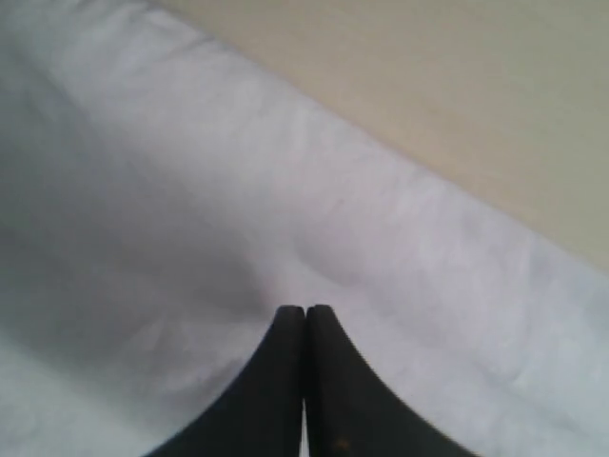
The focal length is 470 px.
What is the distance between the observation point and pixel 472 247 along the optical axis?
0.457 ft

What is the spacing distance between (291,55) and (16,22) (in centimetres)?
10.1

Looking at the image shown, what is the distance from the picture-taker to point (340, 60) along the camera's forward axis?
0.156 m

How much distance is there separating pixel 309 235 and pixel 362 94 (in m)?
0.050

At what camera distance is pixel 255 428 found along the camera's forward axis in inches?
2.62

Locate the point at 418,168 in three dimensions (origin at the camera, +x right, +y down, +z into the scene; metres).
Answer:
(0.036, -0.013, 0.148)

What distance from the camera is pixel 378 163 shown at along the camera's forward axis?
0.149 meters

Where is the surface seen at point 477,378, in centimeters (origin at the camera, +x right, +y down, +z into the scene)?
(4.9, 4.7, 13.3)

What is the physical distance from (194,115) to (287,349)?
3.69 inches

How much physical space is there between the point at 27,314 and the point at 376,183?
11.8 cm

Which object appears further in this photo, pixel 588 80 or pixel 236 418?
pixel 588 80

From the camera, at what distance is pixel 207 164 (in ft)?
0.497

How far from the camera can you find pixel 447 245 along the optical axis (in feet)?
0.458

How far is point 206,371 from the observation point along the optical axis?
144 millimetres

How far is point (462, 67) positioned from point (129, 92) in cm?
11.1

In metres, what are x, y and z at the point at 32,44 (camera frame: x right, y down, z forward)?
(-0.095, -0.059, 0.168)

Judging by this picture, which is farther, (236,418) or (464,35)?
(464,35)

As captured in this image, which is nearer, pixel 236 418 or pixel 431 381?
pixel 236 418

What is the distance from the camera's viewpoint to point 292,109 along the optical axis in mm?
155

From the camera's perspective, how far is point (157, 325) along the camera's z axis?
0.147 m
